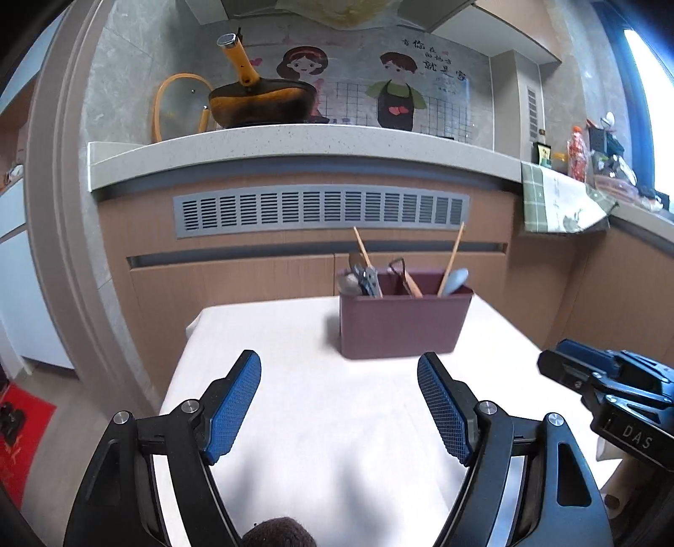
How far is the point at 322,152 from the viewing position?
1.263ft

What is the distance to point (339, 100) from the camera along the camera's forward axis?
0.82 metres

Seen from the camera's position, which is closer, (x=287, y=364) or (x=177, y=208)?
(x=287, y=364)

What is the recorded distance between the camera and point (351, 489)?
0.605 ft

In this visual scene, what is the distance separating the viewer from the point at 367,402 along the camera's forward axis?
287 millimetres

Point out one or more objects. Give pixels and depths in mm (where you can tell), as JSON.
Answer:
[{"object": "grey vent panel", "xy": [319, 208], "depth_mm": 447}, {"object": "kitchen counter", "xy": [294, 147], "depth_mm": 374}, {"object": "white table", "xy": [319, 412], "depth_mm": 271}, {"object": "maroon utensil holder", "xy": [402, 324], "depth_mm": 330}, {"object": "green cloth", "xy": [560, 202]}, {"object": "light blue spoon", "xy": [455, 279], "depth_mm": 357}]

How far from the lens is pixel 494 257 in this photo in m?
0.56

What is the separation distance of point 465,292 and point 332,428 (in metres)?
0.26

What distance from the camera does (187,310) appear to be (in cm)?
47.9

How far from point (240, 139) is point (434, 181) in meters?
0.37

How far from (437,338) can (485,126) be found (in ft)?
3.84

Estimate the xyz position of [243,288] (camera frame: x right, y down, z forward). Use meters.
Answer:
(-0.183, 0.007, 0.483)

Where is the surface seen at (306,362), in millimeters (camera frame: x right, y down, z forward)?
(-44, 109, 350)

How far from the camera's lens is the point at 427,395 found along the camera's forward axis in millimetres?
101

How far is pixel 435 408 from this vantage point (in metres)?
0.09

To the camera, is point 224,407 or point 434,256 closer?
point 224,407

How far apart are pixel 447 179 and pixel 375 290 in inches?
11.47

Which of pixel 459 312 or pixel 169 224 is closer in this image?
pixel 459 312
